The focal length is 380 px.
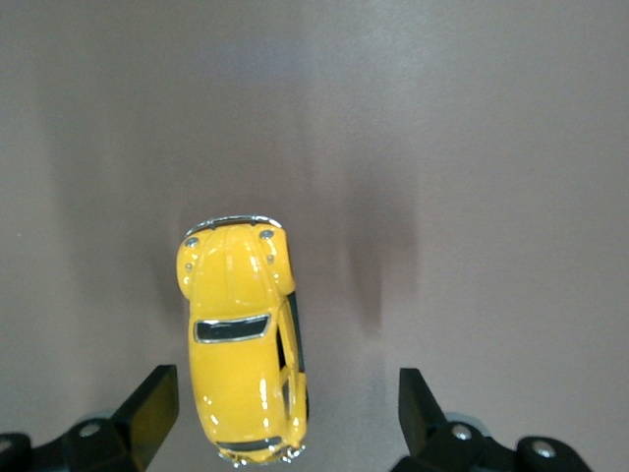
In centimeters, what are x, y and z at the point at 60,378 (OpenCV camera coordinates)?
(-12.0, 6.6, 17.5)

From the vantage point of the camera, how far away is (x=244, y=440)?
0.470 feet

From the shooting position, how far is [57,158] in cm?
16.3

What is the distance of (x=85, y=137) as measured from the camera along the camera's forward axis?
6.37 inches

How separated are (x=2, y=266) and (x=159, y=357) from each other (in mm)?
80

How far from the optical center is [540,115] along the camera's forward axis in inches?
6.37

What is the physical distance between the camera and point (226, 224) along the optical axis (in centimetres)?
16.7

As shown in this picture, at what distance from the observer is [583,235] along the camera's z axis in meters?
0.169

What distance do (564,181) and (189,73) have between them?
168 mm

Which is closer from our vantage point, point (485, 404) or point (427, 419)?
point (427, 419)

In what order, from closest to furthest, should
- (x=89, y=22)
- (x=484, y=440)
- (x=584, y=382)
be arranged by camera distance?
(x=484, y=440)
(x=89, y=22)
(x=584, y=382)

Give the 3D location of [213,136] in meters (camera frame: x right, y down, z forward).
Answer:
(-0.044, -0.043, 0.162)

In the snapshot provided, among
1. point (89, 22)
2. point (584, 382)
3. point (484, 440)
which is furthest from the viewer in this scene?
point (584, 382)

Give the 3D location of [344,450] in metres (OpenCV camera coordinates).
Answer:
(0.013, 0.102, 0.181)

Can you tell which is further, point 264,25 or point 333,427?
point 333,427

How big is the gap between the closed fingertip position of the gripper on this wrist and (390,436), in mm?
60

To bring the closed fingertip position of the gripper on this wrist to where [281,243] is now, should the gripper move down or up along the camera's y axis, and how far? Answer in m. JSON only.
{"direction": "up", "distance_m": 0.057}

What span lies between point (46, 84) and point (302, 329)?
15.2 centimetres

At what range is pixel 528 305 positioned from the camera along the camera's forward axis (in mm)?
172

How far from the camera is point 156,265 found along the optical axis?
0.169m

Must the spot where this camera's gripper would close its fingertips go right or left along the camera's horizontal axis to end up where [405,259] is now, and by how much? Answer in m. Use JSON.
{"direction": "right", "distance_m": 0.050}

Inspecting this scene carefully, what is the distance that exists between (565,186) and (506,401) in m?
0.103

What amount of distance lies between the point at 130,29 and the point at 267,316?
0.429ft

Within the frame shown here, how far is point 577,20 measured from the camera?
0.157 metres

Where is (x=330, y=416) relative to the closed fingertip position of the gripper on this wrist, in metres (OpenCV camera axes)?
(0.017, 0.025, 0.015)

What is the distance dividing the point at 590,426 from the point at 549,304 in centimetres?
6.5
